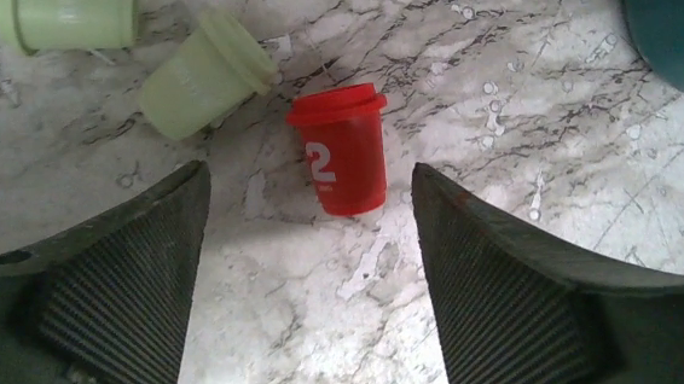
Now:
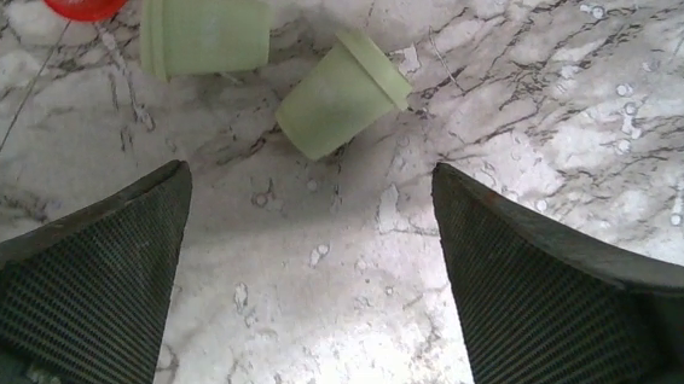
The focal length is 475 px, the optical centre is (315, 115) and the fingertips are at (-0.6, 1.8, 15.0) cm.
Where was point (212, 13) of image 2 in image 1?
out of view
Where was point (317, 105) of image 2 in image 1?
[177, 88]
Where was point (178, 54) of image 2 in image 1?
[32, 28]
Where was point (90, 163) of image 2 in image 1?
out of view
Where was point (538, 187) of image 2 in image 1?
[404, 179]
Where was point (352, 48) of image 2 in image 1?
[210, 33]
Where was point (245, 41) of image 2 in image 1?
[106, 19]
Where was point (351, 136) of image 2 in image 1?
[211, 120]
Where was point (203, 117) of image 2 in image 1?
[72, 96]
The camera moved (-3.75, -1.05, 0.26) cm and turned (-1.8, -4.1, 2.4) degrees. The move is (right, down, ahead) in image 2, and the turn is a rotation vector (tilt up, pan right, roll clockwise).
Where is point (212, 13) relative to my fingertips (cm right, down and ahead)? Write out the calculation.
Match in image 1: out of view, so can't triangulate
Depth ~ 15.9 cm
Right of the camera = (x - centre x) * depth / focal length = (212 - 315) * 15.9 / 475 = -3.4 cm
Down from the camera = (y - centre y) * depth / focal length = (13 - 115) * 15.9 / 475 = -3.4 cm
From the fingertips = (right, down, depth) - fingertips = (-3.4, -3.4, 15.9) - (-0.6, 1.8, 15.0) = (-2.8, -5.2, 0.9) cm
Would the fingertips close on that exact spot? no
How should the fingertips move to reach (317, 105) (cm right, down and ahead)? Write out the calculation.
Match in image 1: (177, 88)
Lens distortion: small
Corrected for the turn = (177, 88) rotated by (1.8, 4.1, -2.4) degrees = (212, 79)
Disparity in x = 212 - 317 = -105 px
Pixels from centre = 212 - 315 = -103 px
Depth = (focal length * move right - pixels from centre * move ahead) / disparity = (475 * (-3.75) - (-103) * 0.26) / (-105) = (-1781.25 - (-26.78)) / (-105) = -1754.47 / (-105) = 16.7 cm
Right of the camera = (x - centre x) * depth / focal length = (317 - 315) * 16.7 / 475 = 0.1 cm
Down from the camera = (y - centre y) * depth / focal length = (105 - 115) * 16.7 / 475 = -0.4 cm
From the fingertips = (right, down, depth) - fingertips = (0.1, -0.4, 16.7) - (-0.6, 1.8, 15.0) = (0.7, -2.2, 1.7) cm
Would the fingertips close on that exact spot? no
